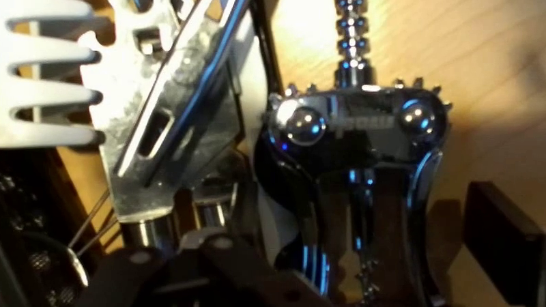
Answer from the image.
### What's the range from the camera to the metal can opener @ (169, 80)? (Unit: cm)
14

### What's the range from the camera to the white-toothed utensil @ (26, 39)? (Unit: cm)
14

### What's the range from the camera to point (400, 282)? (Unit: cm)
16

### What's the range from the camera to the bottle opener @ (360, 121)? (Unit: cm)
16

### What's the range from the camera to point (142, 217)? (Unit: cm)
16

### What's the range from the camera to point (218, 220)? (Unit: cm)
17

